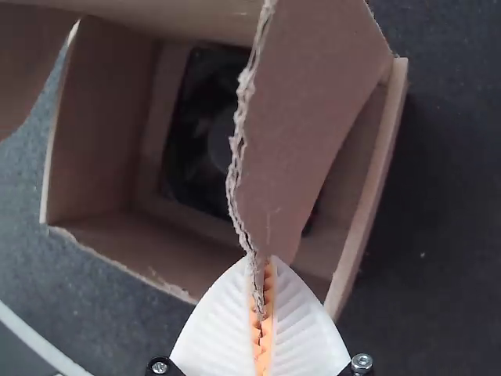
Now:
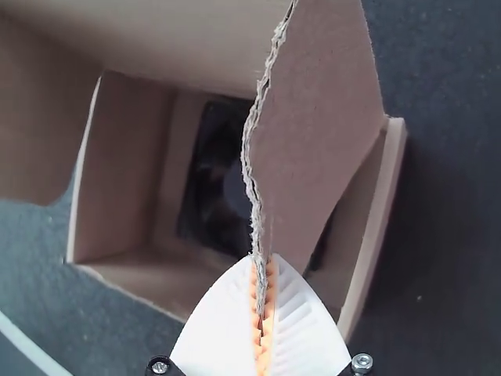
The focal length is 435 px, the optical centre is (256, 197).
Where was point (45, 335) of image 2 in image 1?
[36, 313]
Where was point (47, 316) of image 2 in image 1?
[36, 293]
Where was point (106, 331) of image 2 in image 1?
[96, 305]
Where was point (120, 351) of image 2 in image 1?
[111, 325]
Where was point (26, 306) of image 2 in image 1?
[15, 284]
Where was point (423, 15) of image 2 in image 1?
out of view
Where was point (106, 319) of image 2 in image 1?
[95, 292]
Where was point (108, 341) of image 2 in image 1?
[98, 315]
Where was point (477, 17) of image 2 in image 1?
out of view
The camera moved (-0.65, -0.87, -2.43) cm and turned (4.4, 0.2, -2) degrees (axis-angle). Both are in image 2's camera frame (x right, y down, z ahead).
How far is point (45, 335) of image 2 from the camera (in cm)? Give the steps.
In image 1: (36, 313)
Lens distortion: too large to triangulate
Depth by eye ≈ 38.5 cm
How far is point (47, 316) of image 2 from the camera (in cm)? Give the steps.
In image 1: (36, 293)
Lens distortion: too large to triangulate
Depth by eye ≈ 38.2 cm
